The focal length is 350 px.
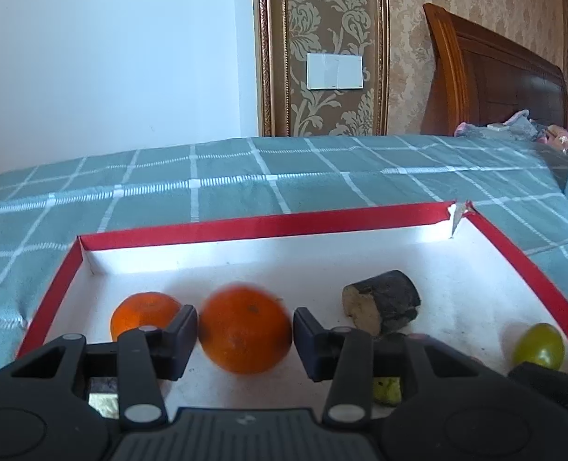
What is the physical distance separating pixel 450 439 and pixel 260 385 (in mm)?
129

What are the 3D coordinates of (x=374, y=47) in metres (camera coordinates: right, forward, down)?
(0.255, 0.821, -0.488)

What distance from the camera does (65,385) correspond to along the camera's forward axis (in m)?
0.060

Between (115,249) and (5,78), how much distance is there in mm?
625

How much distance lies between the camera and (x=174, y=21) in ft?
2.086

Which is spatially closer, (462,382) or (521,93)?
(462,382)

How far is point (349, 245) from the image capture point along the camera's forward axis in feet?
0.875

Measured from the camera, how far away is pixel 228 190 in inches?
14.78

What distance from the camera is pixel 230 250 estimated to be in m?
0.250

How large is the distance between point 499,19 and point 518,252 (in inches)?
62.56

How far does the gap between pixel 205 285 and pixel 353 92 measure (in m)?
0.769

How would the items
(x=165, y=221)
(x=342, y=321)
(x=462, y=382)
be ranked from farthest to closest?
1. (x=165, y=221)
2. (x=342, y=321)
3. (x=462, y=382)

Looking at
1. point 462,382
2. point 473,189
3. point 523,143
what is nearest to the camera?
point 462,382

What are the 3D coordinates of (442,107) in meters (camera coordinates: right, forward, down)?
(0.522, 0.996, -0.393)

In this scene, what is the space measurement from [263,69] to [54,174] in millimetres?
475

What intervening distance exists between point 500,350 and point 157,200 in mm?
343

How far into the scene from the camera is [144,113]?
0.698 meters

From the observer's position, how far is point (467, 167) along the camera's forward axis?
47.9cm

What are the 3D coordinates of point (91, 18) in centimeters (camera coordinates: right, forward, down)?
(-38.9, 54.2, -44.9)

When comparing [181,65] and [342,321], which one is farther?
[181,65]

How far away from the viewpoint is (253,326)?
12.9 cm

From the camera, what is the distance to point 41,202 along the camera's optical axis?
0.347m

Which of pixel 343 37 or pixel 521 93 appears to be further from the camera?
pixel 521 93
